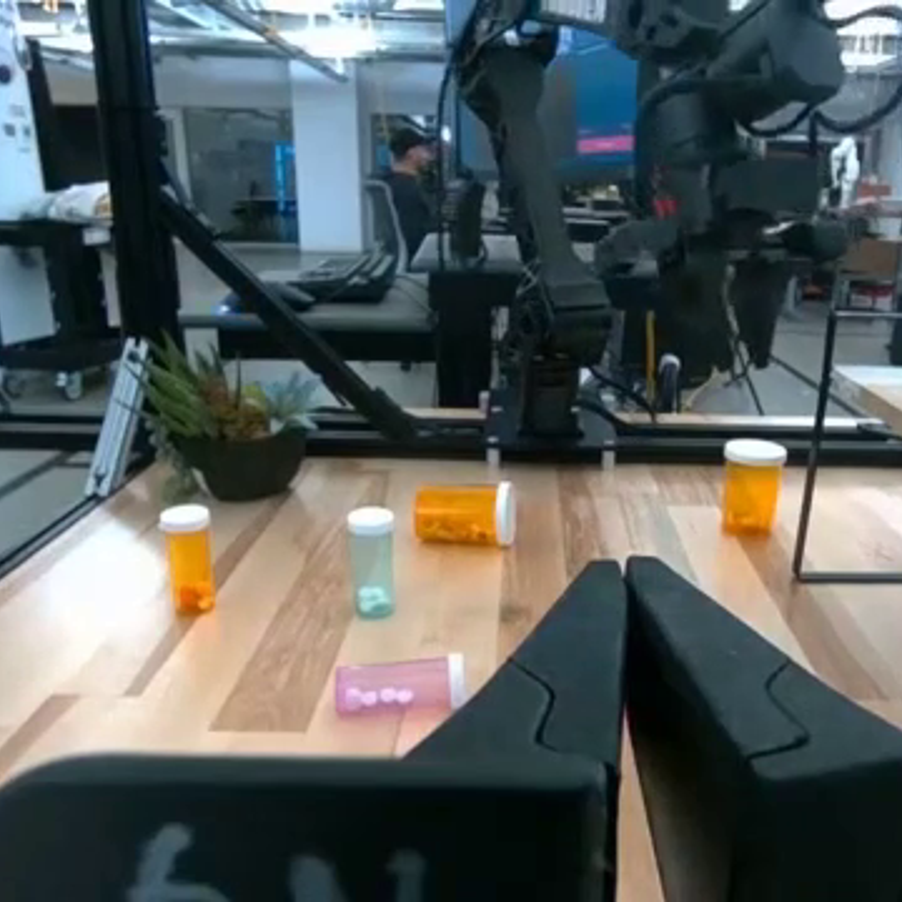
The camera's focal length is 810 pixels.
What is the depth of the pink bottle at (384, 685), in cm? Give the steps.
Real size: about 6.7 cm
Edge pixels: (333, 690), (461, 680)
Size in pixels = sqrt((461 - 333)^2 + (690 - 680)^2) = 128 px
Depth = focal length * real size / size in pixels = 810 * 6.7 / 128 = 42.4 cm
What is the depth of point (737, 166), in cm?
51.4
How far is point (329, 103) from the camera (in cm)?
370.5
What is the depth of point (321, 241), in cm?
385.5
